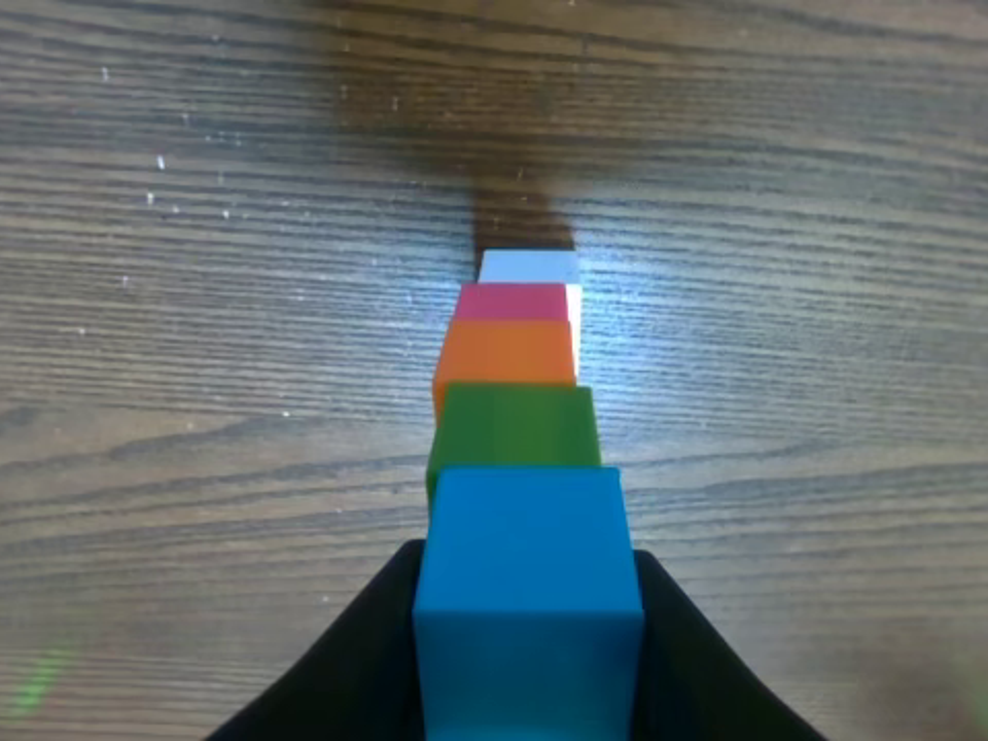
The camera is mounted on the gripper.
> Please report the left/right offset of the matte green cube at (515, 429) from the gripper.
0.2 cm left
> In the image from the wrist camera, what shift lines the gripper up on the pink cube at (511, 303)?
0.4 cm left, 2.0 cm up
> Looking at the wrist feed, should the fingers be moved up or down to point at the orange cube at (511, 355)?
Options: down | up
up
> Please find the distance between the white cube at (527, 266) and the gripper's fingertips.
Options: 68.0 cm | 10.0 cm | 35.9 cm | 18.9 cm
10.0 cm
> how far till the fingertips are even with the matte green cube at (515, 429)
1.6 cm
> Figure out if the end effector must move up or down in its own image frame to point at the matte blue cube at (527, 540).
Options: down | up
up
